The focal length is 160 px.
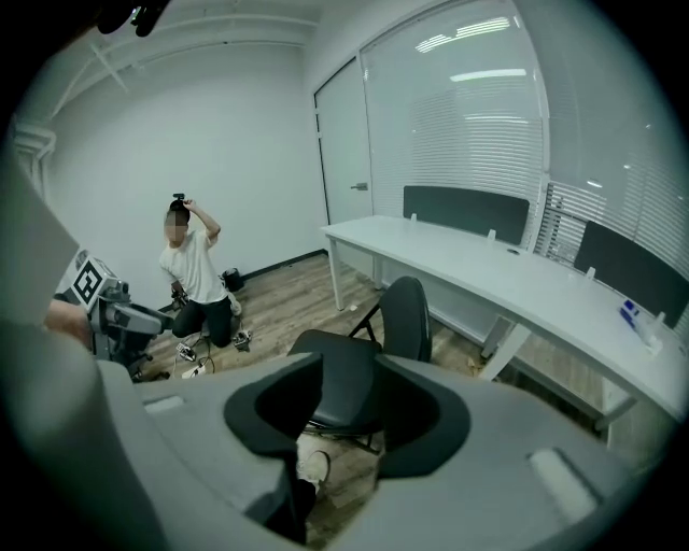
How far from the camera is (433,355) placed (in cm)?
96.8

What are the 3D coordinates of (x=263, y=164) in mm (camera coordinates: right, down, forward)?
(-1043, -1391, 1654)

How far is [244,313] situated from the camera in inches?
58.86

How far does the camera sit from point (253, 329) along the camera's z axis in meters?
1.30

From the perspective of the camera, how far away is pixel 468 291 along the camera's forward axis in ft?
1.37

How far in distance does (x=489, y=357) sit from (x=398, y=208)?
130.5cm

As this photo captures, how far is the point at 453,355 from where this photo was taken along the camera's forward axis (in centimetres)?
93.3

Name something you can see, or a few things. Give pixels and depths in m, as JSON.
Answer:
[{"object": "chair", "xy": [360, 365], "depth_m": 0.598}]

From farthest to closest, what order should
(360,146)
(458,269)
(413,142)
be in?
(360,146) → (413,142) → (458,269)

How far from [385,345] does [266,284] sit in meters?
1.95

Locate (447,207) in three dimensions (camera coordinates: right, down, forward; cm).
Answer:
(61.6, -42.0, 85.9)

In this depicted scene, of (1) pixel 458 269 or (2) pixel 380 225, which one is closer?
(1) pixel 458 269

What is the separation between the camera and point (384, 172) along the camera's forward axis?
1179 millimetres

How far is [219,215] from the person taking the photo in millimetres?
1607

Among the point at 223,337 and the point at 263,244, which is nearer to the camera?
the point at 223,337

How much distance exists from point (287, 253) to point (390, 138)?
6.273 feet

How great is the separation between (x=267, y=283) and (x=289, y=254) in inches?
21.99

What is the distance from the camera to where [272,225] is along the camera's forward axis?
79.75 inches
